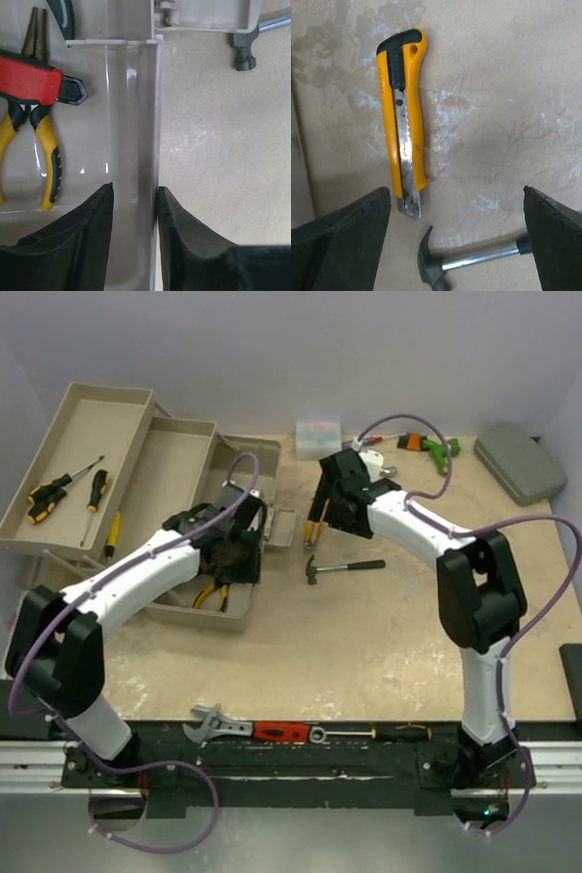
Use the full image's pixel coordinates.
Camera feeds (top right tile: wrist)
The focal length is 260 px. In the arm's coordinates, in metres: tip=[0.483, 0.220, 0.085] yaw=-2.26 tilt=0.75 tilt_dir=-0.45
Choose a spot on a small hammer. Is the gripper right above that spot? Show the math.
Small hammer: at (470, 257)
Spot straight below the gripper: (474, 174)
Gap right in the picture ≈ -0.002 m
Gap up in the picture ≈ -0.069 m
Picture right, in the arm's axes = (cos(yaw), sin(yaw)) = (cos(-2.26), sin(-2.26)) = (-0.636, -0.772)
Picture up, in the arm's axes = (-sin(yaw), cos(yaw)) = (0.772, -0.636)
Move = gap right * picture right + gap up * picture up = -0.002 * (-0.636, -0.772) + (-0.069) * (0.772, -0.636) = (-0.052, 0.045) m
New position = tip + move = (0.483, 0.220) + (-0.052, 0.045) = (0.431, 0.265) m
Distance to move = sqrt((-0.052)^2 + 0.045^2) = 0.069 m
Lined up (within 0.02 m)? 0.069 >= 0.02, so no
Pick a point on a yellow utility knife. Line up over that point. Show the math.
Yellow utility knife: at (404, 115)
Spot straight below the gripper: (474, 174)
Gap right in the picture ≈ -0.052 m
Gap up in the picture ≈ 0.047 m
Picture right, in the arm's axes = (cos(yaw), sin(yaw)) = (cos(-2.26), sin(-2.26)) = (-0.636, -0.772)
Picture up, in the arm's axes = (-sin(yaw), cos(yaw)) = (0.772, -0.636)
Move = gap right * picture right + gap up * picture up = -0.052 * (-0.636, -0.772) + 0.047 * (0.772, -0.636) = (0.069, 0.010) m
New position = tip + move = (0.483, 0.220) + (0.069, 0.010) = (0.552, 0.230) m
Distance to move = sqrt(0.069^2 + 0.010^2) = 0.070 m
Lined up already (within 0.02 m)? 0.070 >= 0.02, so no
